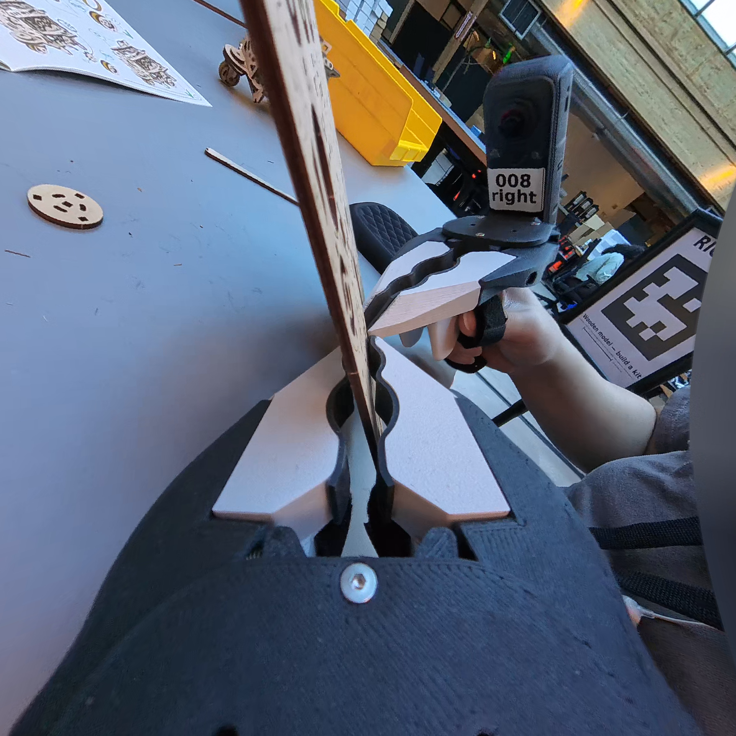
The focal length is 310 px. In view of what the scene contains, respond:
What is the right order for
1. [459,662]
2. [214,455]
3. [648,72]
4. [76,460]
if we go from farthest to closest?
[648,72] > [76,460] > [214,455] > [459,662]

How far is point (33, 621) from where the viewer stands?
8.2 cm

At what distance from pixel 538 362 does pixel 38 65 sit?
39.0cm

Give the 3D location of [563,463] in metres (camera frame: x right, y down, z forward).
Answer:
(1.286, 0.626, 2.029)

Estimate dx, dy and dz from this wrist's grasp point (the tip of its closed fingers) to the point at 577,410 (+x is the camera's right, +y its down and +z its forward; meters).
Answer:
(0.204, 0.056, 0.147)

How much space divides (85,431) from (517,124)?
0.862 feet

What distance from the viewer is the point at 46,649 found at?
0.08 metres

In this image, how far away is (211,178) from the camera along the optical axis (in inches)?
9.13

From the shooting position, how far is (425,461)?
75 millimetres

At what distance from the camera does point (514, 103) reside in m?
0.18

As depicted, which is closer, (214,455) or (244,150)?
(214,455)

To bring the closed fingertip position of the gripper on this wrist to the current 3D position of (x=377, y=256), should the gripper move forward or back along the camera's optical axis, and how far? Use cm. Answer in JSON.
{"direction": "forward", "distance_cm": 15.5}

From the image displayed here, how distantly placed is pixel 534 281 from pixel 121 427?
0.705 feet

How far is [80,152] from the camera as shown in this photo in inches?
6.81

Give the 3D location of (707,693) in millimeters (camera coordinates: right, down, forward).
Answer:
(142, 136, 129)

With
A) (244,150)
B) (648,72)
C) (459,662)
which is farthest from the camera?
(648,72)

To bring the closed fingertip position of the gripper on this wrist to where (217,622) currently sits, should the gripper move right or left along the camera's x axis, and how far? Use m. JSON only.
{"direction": "left", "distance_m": 0.022}

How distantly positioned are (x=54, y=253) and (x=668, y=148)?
7.75m

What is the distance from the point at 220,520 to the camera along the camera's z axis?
6.4cm

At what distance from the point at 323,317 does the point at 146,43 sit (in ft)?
1.03

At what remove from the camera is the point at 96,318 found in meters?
0.13

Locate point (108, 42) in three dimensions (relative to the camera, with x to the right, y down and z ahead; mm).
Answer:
(-205, -257, 244)

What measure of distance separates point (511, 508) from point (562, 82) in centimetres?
21.8

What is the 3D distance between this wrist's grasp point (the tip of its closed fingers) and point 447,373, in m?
0.15

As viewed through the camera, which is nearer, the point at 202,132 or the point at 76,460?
the point at 76,460

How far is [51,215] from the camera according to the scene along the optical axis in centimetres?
14.1

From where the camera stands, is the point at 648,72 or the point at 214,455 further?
the point at 648,72
